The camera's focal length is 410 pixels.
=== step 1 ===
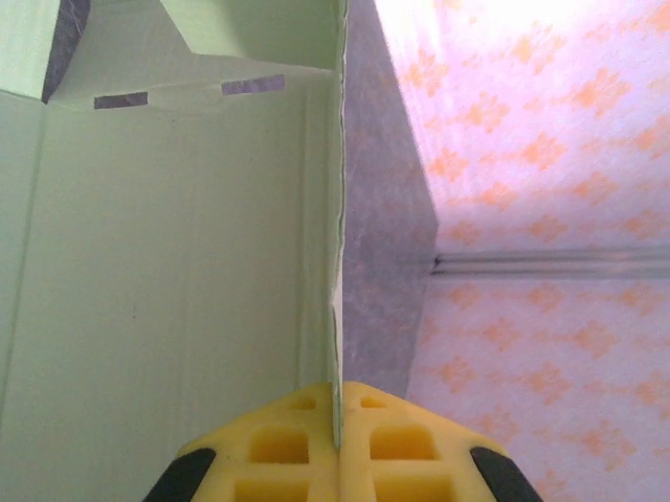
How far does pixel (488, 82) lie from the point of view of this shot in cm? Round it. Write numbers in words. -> forty-nine centimetres
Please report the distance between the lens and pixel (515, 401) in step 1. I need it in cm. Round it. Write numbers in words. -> fifty-four centimetres
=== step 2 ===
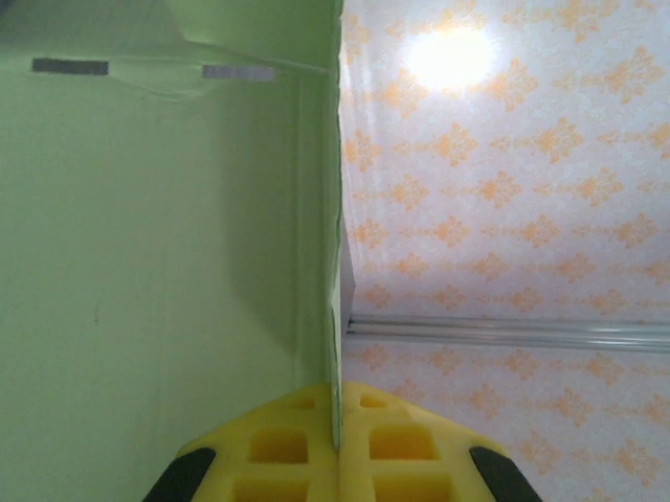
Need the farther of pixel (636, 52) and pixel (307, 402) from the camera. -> pixel (636, 52)
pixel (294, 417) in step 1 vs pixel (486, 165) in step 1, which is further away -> pixel (486, 165) in step 1
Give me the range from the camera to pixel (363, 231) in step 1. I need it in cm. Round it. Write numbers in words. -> forty centimetres
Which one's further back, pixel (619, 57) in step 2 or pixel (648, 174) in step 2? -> pixel (648, 174) in step 2
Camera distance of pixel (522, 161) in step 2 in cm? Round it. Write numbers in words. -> fifty-two centimetres
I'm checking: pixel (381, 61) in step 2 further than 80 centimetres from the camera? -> nope
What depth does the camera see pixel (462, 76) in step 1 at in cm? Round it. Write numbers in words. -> forty-nine centimetres
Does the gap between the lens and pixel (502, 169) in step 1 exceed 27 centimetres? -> yep
